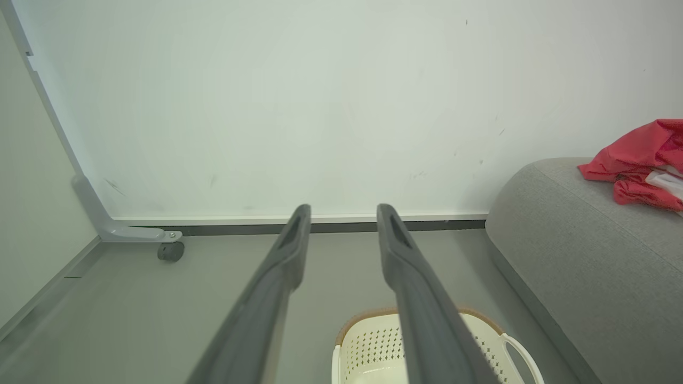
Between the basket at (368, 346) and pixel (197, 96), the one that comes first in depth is the basket at (368, 346).
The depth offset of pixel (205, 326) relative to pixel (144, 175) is -0.10 meters.
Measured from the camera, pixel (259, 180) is 0.70 meters away.
